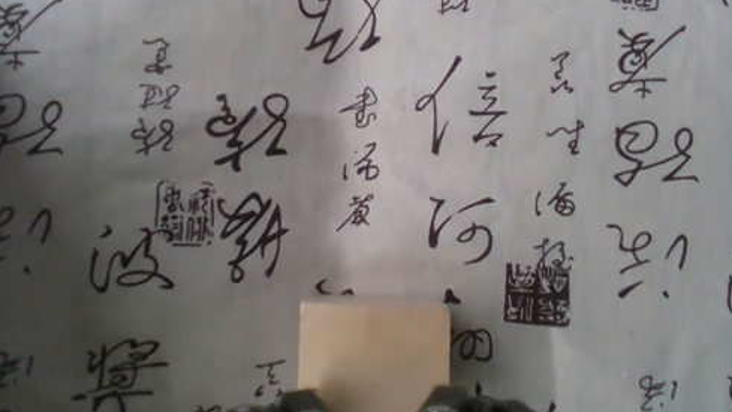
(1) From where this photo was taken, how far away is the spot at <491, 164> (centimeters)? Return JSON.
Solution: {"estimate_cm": 32.5}
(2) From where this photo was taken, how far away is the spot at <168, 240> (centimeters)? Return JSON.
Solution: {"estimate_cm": 32.3}
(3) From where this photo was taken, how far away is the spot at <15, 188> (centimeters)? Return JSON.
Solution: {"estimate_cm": 32.5}
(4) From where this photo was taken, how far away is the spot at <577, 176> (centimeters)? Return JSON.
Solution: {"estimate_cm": 32.5}
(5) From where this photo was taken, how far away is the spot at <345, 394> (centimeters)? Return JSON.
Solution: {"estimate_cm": 26.3}
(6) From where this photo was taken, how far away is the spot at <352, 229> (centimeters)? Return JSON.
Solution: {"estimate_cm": 32.2}
